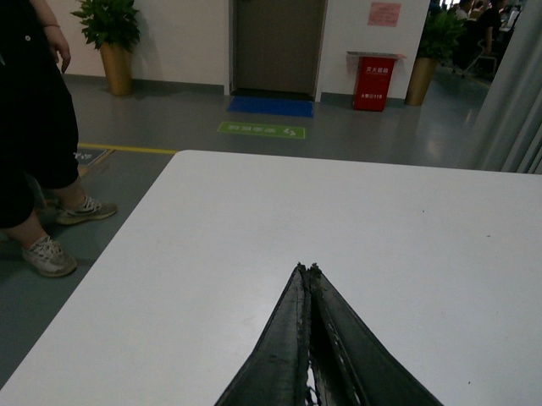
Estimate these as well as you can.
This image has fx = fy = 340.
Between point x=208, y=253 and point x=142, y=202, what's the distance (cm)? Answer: 18
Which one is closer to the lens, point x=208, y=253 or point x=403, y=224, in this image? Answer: point x=208, y=253
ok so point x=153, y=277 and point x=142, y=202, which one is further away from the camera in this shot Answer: point x=142, y=202
